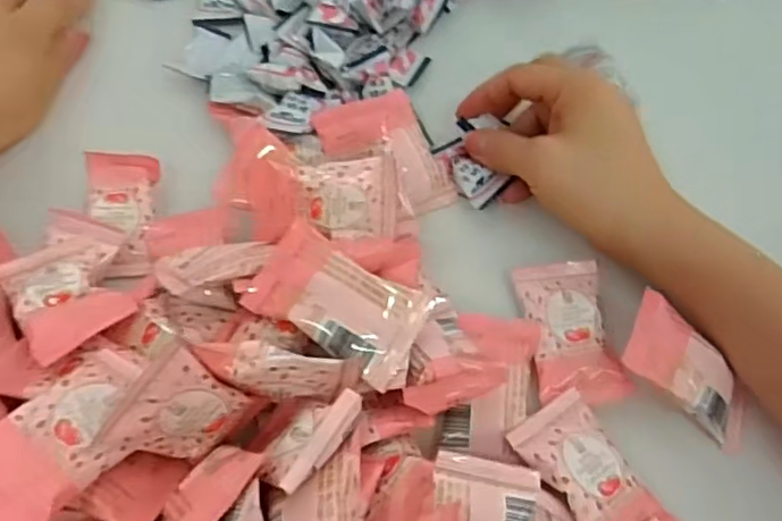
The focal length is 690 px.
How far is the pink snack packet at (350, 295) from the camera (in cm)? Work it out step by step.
Edge pixels: (264, 264), (411, 349)
Actual size: about 6.9 cm
Size in the image = sqrt((411 - 264)^2 + (349 - 264)^2) = 170 px
Distance = focal length * actual size / size in the image = 690 * 6.9 / 170 = 28.0 cm
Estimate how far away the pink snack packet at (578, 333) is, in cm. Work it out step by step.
Edge pixels: (559, 263), (592, 404)
Actual size: about 6.7 cm
Size in the image = sqrt((592 - 559)^2 + (404 - 263)^2) = 145 px
Distance = focal length * actual size / size in the image = 690 * 6.7 / 145 = 31.9 cm
